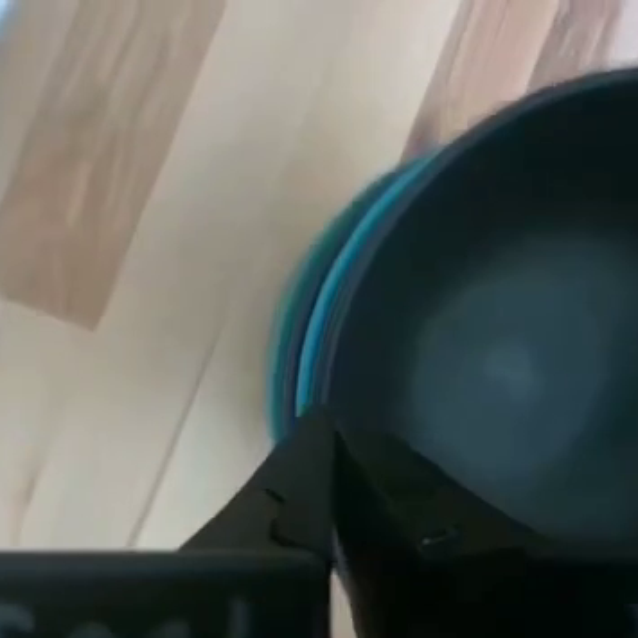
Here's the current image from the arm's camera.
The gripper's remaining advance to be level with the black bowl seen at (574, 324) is 6.0 centimeters.
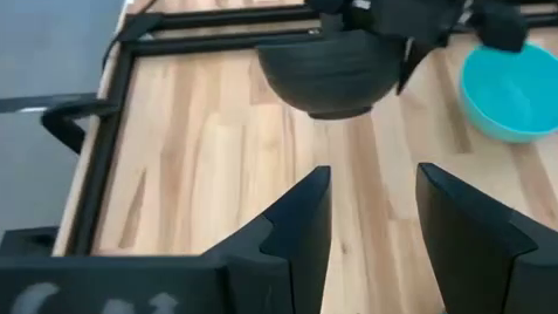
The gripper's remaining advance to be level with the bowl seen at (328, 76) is 18.6 centimeters.
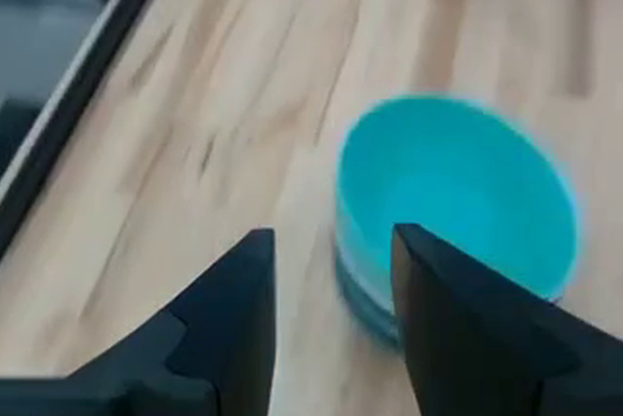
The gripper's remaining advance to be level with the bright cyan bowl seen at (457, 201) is 30.0 centimeters.
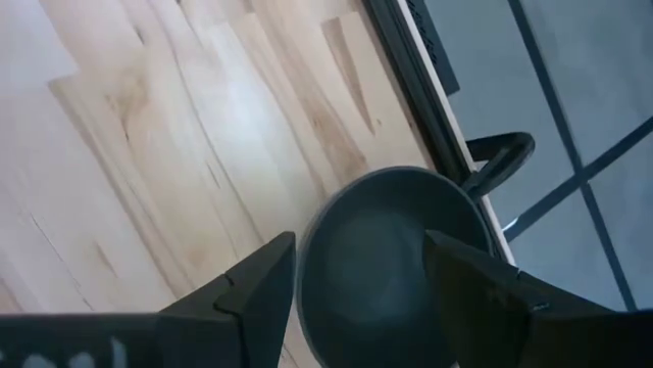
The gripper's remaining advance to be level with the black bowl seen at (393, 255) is 14.2 centimeters.
